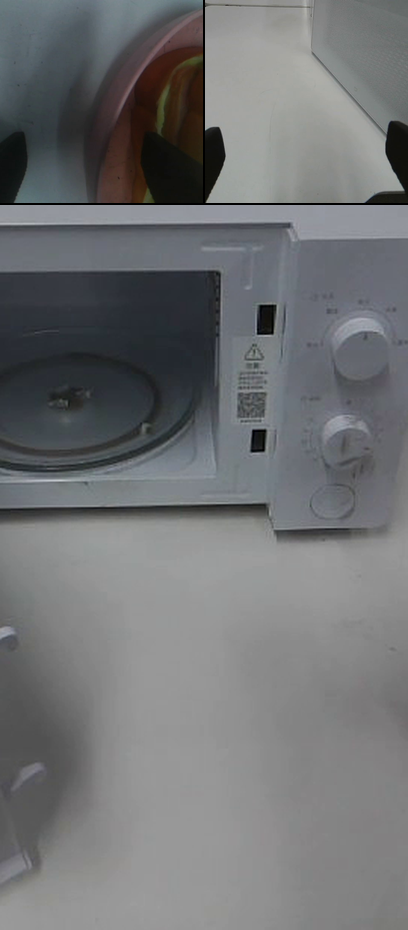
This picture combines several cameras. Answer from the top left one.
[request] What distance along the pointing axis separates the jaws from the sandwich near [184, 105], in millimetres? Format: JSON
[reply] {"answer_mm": 12}
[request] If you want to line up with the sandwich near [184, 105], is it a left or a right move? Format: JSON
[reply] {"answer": "right"}
